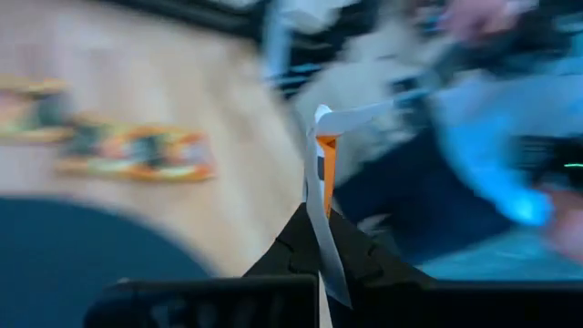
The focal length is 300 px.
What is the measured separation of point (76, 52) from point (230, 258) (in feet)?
0.925

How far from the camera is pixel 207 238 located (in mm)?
303

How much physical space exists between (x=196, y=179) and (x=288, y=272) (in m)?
0.291

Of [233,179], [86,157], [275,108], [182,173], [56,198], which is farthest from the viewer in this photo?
[275,108]

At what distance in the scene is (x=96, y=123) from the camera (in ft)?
0.961

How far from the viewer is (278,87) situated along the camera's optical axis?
0.527 meters

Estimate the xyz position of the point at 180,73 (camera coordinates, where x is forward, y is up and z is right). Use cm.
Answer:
(40.1, 12.8, -15.5)

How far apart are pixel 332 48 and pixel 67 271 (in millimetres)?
638

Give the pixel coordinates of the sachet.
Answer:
(321,156)

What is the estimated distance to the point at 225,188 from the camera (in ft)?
1.145

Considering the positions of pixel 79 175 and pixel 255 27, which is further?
pixel 255 27

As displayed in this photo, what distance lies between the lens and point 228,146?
1.263 ft

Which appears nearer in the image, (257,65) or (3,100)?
(3,100)

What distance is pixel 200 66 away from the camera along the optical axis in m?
0.432

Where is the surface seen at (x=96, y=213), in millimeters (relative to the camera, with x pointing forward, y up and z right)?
(251, -40, -170)

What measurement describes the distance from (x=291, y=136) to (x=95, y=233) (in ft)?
0.995

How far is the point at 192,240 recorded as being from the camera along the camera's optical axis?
0.292m

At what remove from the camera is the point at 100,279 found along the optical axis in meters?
0.230
